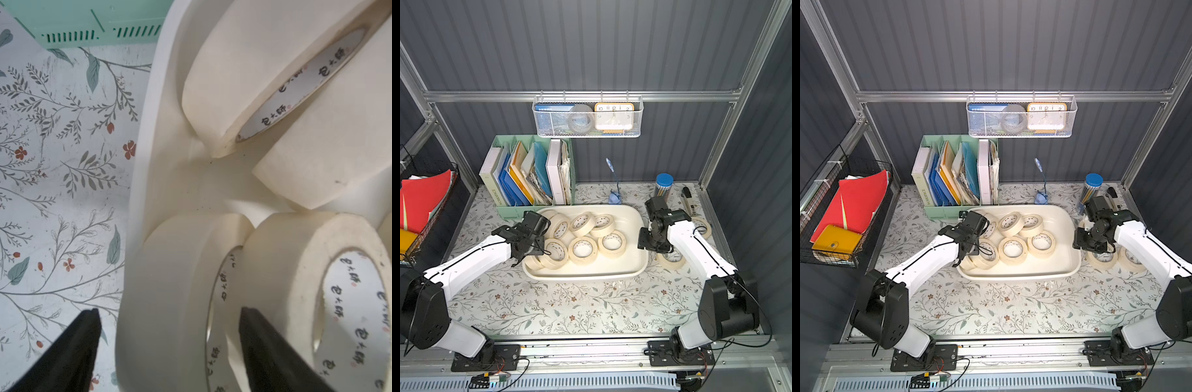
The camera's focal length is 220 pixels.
hand lateral shift for the on-edge art tape roll at (169, 288): right: 0.1cm
Vertical direction from the gripper's centerline to the on-edge art tape roll at (169, 288) in wrist view: up
